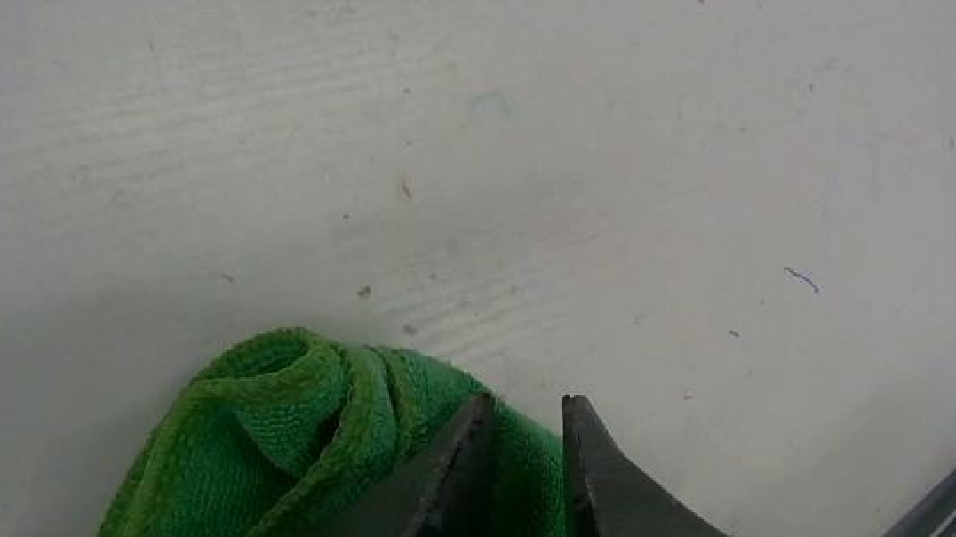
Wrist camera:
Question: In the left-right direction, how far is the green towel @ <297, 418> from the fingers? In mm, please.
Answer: About 46 mm to the left, I think.

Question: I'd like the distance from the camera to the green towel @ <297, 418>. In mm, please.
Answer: It's roughly 137 mm from the lens.

